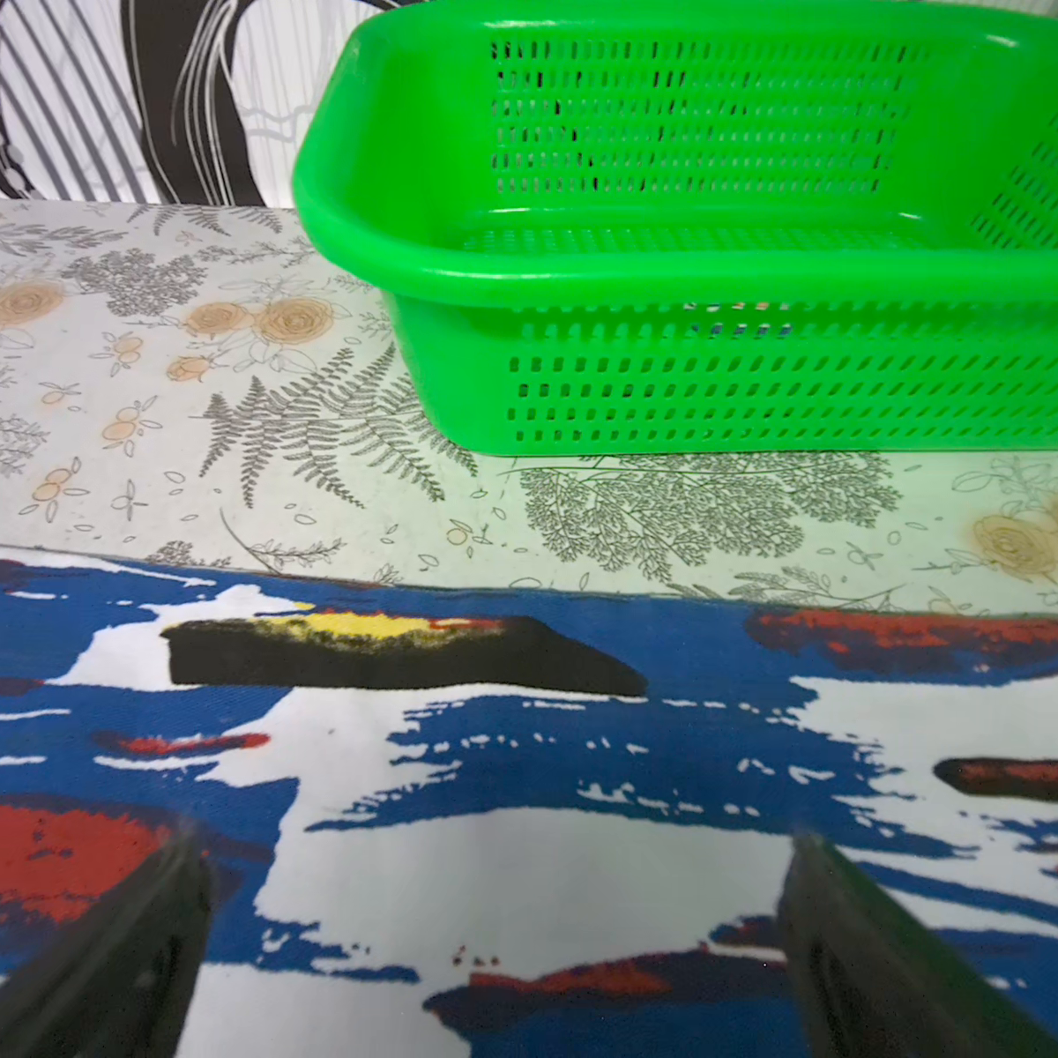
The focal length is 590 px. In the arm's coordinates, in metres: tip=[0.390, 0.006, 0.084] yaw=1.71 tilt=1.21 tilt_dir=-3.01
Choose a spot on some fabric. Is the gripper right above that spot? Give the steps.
Fabric: at (500, 791)
Going straight down, the gripper lands at: (491, 953)
Error right in the image ≈ 0.002 m
Error up in the image ≈ 0.035 m
Image right, in the arm's axes = (cos(yaw), sin(yaw)) = (cos(1.71), sin(1.71)) = (-0.139, 0.990)
Image up, in the arm's axes = (-sin(yaw), cos(yaw)) = (-0.990, -0.139)
Move = error right · image right + error up · image up = 0.002 · (-0.139, 0.990) + 0.035 · (-0.990, -0.139) = (-0.035, -0.003) m
Goal = tip + move = (0.390, 0.006) + (-0.035, -0.003) = (0.355, 0.003) m
Length of the move = √((-0.035)² + (-0.003)²) = 0.035 m
Lined up (within 0.02 m)? 0.035 ≥ 0.02, so no
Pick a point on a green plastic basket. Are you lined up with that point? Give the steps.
Green plastic basket: at (711, 226)
Going straight down, the gripper lands at: (491, 953)
Error right in the image ≈ 0.128 m
Error up in the image ≈ 0.347 m
Image right, in the arm's axes = (cos(yaw), sin(yaw)) = (cos(1.71), sin(1.71)) = (-0.139, 0.990)
Image up, in the arm's axes = (-sin(yaw), cos(yaw)) = (-0.990, -0.139)
Move = error right · image right + error up · image up = 0.128 · (-0.139, 0.990) + 0.347 · (-0.990, -0.139) = (-0.361, 0.078) m
Goal = tip + move = (0.390, 0.006) + (-0.361, 0.078) = (0.029, 0.084) m
Length of the move = √((-0.361)² + 0.078²) = 0.369 m
Lined up (within 0.02 m)? 0.369 ≥ 0.02, so no
